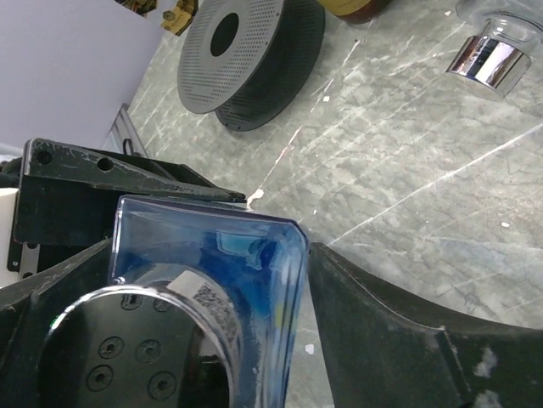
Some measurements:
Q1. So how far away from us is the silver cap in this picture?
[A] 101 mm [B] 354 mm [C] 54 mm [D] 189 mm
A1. D

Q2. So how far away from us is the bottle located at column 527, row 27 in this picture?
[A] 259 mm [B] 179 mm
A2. B

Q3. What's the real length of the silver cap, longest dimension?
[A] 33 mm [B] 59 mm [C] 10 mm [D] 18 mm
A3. A

